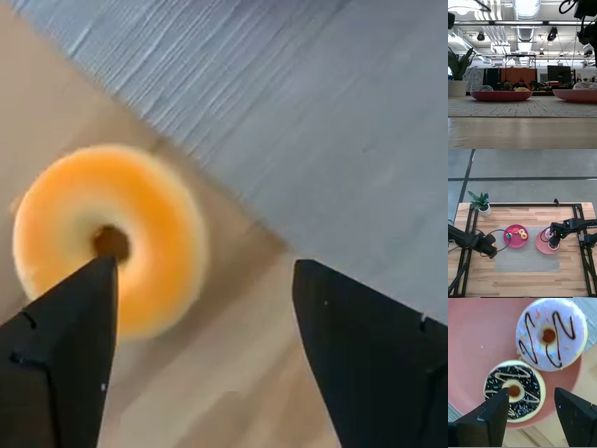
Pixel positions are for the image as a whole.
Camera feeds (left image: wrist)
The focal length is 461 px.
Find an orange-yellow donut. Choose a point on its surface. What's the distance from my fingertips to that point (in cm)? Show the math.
Where the fingertips would meet: pixel (212, 278), depth ≈ 11.0 cm
Orange-yellow donut: pixel (113, 239), depth ≈ 21.5 cm
Ahead = object depth − fingertip depth = 21.5 − 11.0 = 10.5 cm
Right of the fingertips ≈ -3.7 cm
Down from the fingertips ≈ 0.0 cm
Straight-line distance = √(ahead² + right² + down²) = √(10.5² + (-3.7)² + 0.0²) = 11.1 cm
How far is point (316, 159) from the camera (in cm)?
21.8
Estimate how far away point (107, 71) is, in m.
0.227
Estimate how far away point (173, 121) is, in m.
0.225
